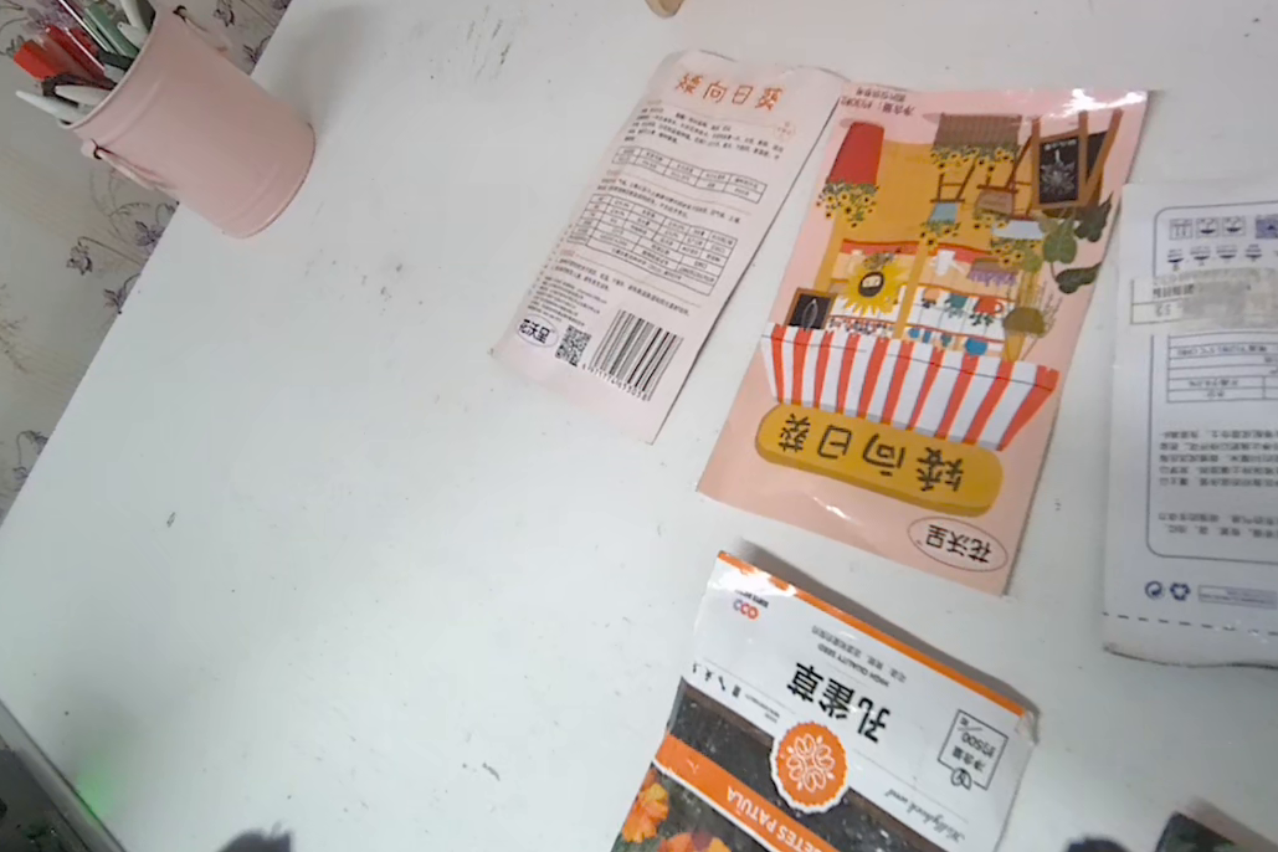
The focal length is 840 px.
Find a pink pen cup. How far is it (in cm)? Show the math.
Position in the image: (188, 129)
Edge pixels: (159, 190), (248, 77)
Size in pixels = √((248 − 159)² + (190 − 77)²) = 144 px
Real size ≈ 8.6 cm
Depth = focal length × real size / size in pixels = 840 × 8.6 / 144 = 50.2 cm
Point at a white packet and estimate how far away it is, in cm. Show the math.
Position in the image: (708, 150)
Edge pixels: (571, 399), (754, 67)
Size in pixels = √((754 − 571)² + (399 − 67)²) = 379 px
Real size ≈ 16.8 cm
Depth = focal length × real size / size in pixels = 840 × 16.8 / 379 = 37.2 cm
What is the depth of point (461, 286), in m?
0.441
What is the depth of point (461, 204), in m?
0.469
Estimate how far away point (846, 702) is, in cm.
26.5
